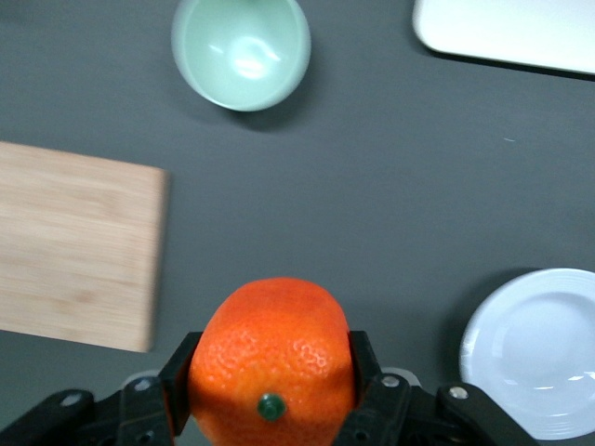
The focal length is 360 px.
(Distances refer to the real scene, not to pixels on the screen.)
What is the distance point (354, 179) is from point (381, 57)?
5.74 inches

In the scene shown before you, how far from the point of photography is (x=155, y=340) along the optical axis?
0.47 metres

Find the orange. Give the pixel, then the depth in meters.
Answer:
(271,362), 0.122 meters

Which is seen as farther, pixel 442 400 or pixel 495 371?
pixel 495 371

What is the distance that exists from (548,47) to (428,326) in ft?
1.17

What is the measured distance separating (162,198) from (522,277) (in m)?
0.44

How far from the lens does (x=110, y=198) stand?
43.6 cm

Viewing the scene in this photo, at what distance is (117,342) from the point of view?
0.47 metres

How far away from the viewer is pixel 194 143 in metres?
0.44

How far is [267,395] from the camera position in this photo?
0.391ft

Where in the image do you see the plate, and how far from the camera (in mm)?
[544, 353], 453 mm

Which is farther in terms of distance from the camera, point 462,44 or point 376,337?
point 376,337

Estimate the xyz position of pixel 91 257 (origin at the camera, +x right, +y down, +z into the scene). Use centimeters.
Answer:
(-26.1, 3.9, 44.8)

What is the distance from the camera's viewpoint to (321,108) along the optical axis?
429mm

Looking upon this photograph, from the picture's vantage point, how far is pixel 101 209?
438 millimetres

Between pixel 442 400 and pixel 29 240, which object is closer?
pixel 442 400

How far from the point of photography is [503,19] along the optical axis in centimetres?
40.4

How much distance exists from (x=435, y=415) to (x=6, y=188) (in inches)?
20.94

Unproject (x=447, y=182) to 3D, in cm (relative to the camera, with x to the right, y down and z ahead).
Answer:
(17.9, -5.4, 43.7)
